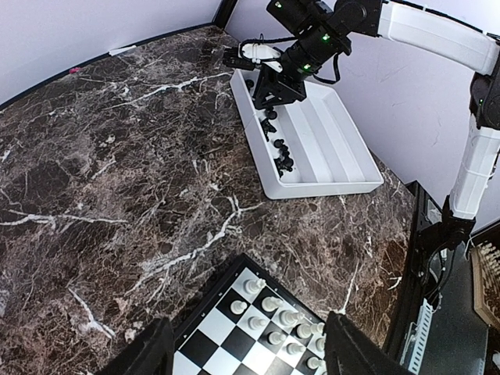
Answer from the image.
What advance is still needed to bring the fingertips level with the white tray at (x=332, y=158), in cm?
40.2 centimeters.
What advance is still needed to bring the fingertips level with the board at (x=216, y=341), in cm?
10.5 centimeters.
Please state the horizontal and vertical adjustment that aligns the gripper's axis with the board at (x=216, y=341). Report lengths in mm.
33 millimeters left, 167 millimeters down.
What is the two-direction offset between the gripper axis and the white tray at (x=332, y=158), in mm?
162 millimeters right, 56 millimeters down.
